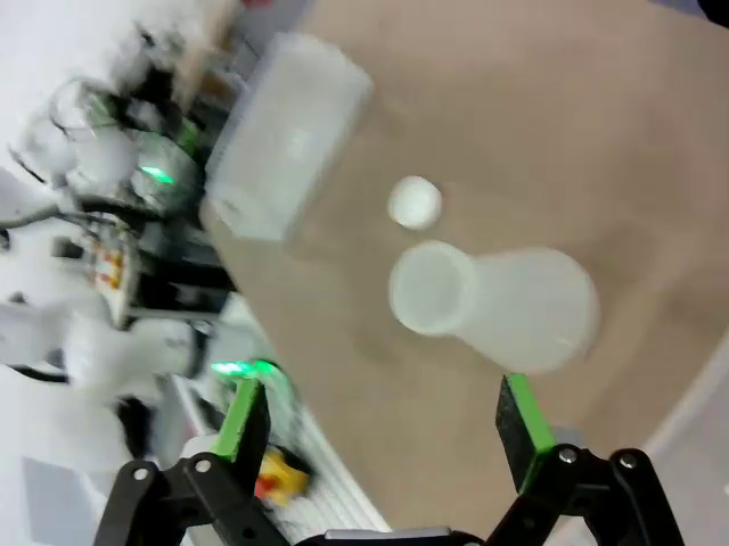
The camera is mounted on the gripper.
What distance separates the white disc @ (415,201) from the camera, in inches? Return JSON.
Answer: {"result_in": 16.9}
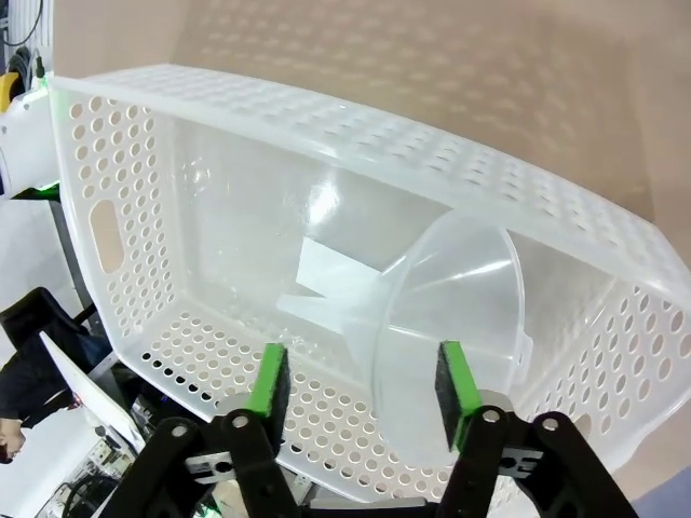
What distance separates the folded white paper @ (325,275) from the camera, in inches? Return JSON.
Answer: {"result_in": 8.9}
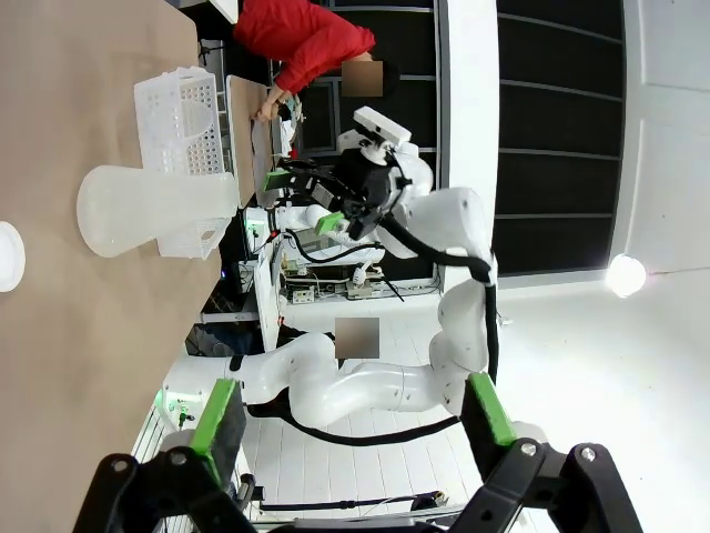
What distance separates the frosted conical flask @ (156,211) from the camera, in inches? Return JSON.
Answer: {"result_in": 15.0}
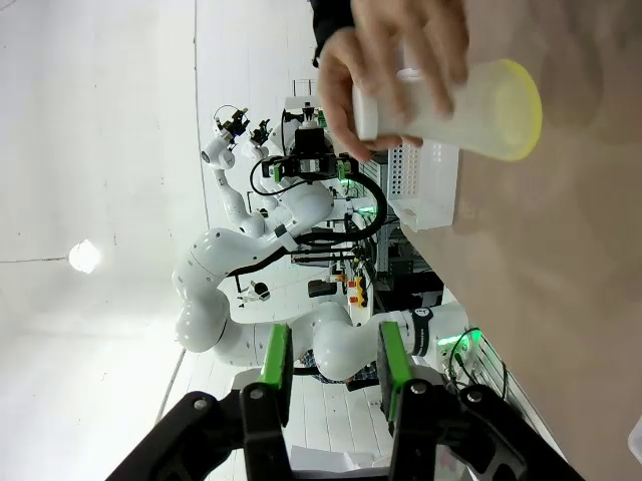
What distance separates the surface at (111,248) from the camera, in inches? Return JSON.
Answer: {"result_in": 172.9}
